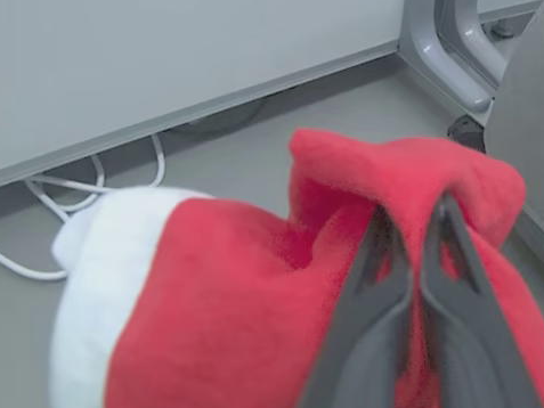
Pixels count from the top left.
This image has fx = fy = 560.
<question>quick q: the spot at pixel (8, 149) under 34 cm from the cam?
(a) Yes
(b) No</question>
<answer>b</answer>
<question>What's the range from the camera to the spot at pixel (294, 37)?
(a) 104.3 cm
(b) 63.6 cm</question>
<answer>b</answer>
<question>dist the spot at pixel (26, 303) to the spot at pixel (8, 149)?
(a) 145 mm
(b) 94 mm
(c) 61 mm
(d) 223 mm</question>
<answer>a</answer>
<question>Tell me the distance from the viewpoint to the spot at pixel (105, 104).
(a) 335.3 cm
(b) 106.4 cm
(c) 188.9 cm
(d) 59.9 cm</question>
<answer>d</answer>
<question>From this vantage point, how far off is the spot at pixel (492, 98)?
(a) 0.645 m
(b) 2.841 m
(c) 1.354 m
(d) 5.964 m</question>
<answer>a</answer>
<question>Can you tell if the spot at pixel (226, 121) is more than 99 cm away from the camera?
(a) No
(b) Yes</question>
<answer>a</answer>
